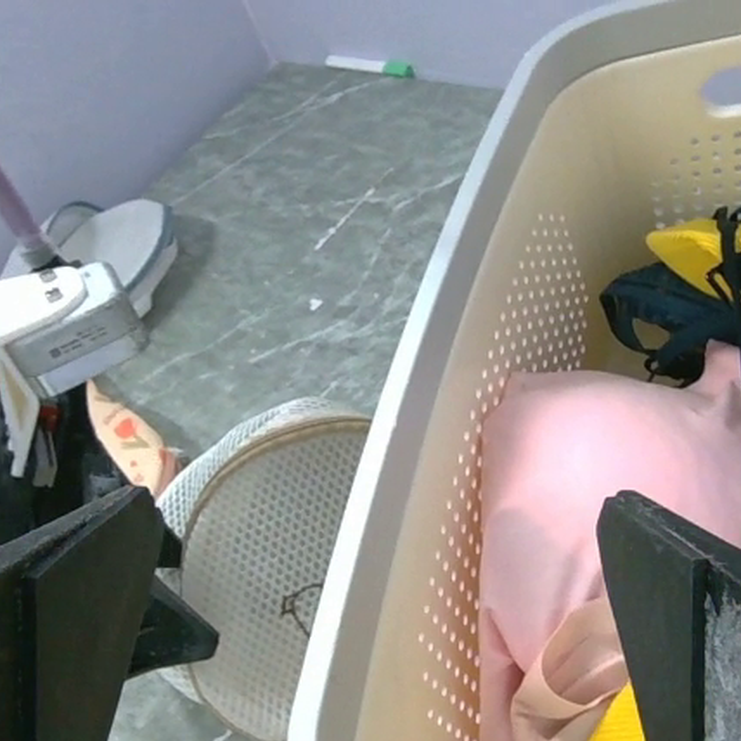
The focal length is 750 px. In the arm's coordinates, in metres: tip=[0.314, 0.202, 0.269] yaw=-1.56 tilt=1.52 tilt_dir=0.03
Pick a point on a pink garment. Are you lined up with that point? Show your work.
Pink garment: pixel (594, 433)
Where the gripper would land, going straight down: (537, 715)
Offset right in the picture ≈ 0.038 m
Offset up in the picture ≈ 0.091 m
Picture right, in the arm's axes = (cos(yaw), sin(yaw)) = (cos(-1.56), sin(-1.56)) = (0.011, -1.000)
Picture up, in the arm's axes = (-sin(yaw), cos(yaw)) = (1.000, 0.011)
Move = offset right × picture right + offset up × picture up = 0.038 × (0.011, -1.000) + 0.091 × (1.000, 0.011) = (0.091, -0.037) m
New position = tip + move = (0.314, 0.202) + (0.091, -0.037) = (0.405, 0.165) m
Length of the move = √(0.091² + (-0.037)²) = 0.098 m
Lined up (within 0.02 m)? 0.098 ≥ 0.02, so no
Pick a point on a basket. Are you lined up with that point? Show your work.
Basket: pixel (610, 156)
Where the gripper would land, going straight down: (537, 715)
Offset right in the picture ≈ 0.071 m
Offset up in the picture ≈ 0.260 m
Picture right, in the arm's axes = (cos(yaw), sin(yaw)) = (cos(-1.56), sin(-1.56)) = (0.011, -1.000)
Picture up, in the arm's axes = (-sin(yaw), cos(yaw)) = (1.000, 0.011)
Move = offset right × picture right + offset up × picture up = 0.071 × (0.011, -1.000) + 0.260 × (1.000, 0.011) = (0.261, -0.068) m
New position = tip + move = (0.314, 0.202) + (0.261, -0.068) = (0.575, 0.134) m
Length of the move = √(0.261² + (-0.068)²) = 0.270 m
Lined up (within 0.02 m)? 0.270 ≥ 0.02, so no
